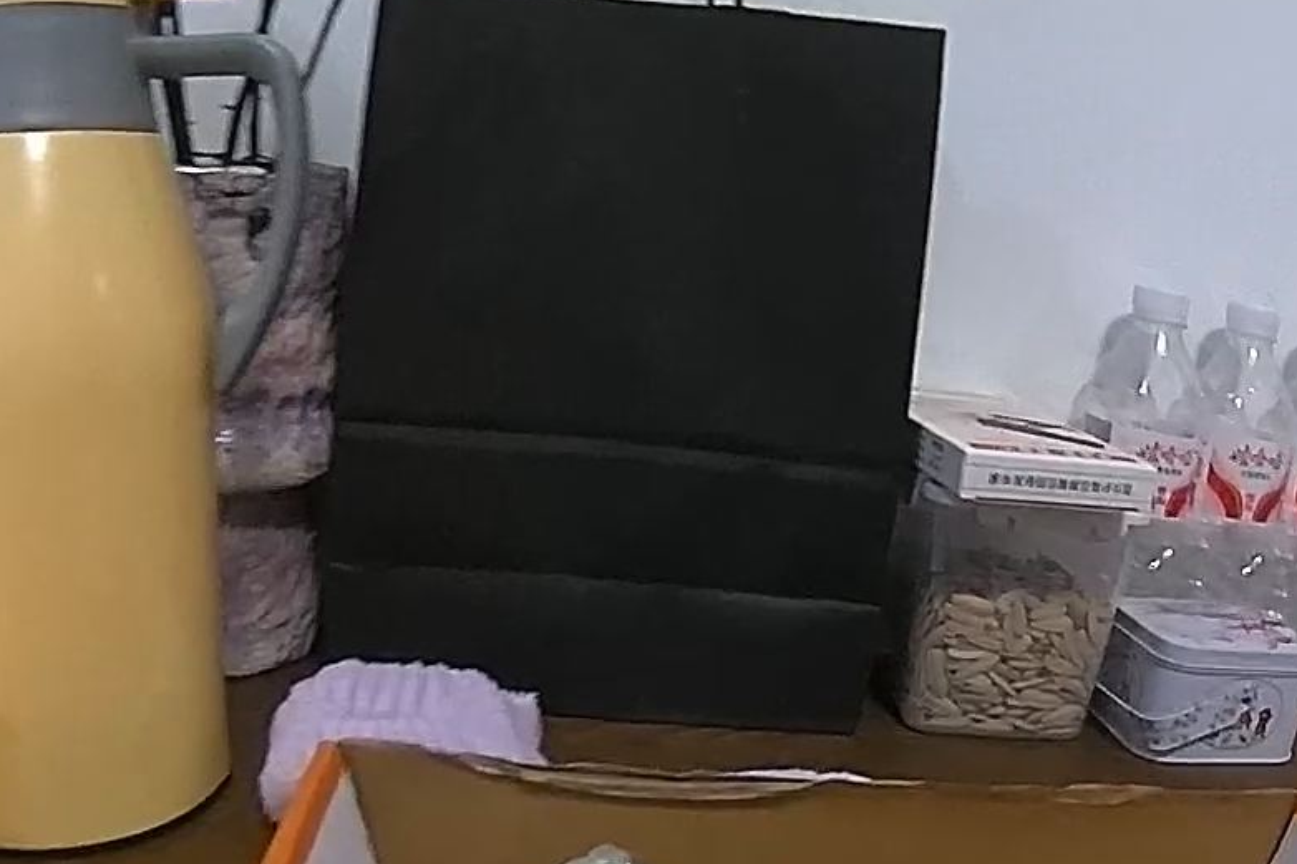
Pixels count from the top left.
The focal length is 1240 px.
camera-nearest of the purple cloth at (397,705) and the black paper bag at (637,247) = purple cloth
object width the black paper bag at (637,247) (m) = 0.249
